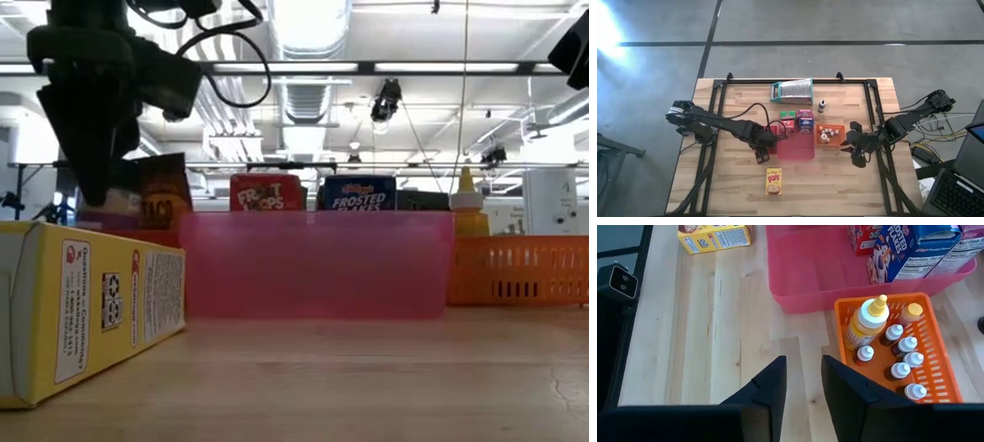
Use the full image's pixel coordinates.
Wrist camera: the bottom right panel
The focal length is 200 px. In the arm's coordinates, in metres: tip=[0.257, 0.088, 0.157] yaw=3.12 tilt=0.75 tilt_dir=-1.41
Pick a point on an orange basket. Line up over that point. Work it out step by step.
Orange basket: at (941, 354)
Spot straight below the gripper: (817, 390)
Gap right in the picture ~ 0.137 m
Gap up in the picture ~ 0.032 m
Picture right, in the arm's axes = (cos(yaw), sin(yaw)) = (cos(3.12), sin(3.12)) = (-1.000, 0.022)
Picture up, in the arm's axes = (-sin(yaw), cos(yaw)) = (-0.022, -1.000)
Move = gap right * picture right + gap up * picture up = 0.137 * (-1.000, 0.022) + 0.032 * (-0.022, -1.000) = (-0.138, -0.029) m
New position = tip + move = (0.257, 0.088) + (-0.138, -0.029) = (0.119, 0.059) m
Distance to move = sqrt((-0.138)**2 + (-0.029)**2) = 0.141 m
Lined up already (within 0.02 m)? 0.141 >= 0.02, so no
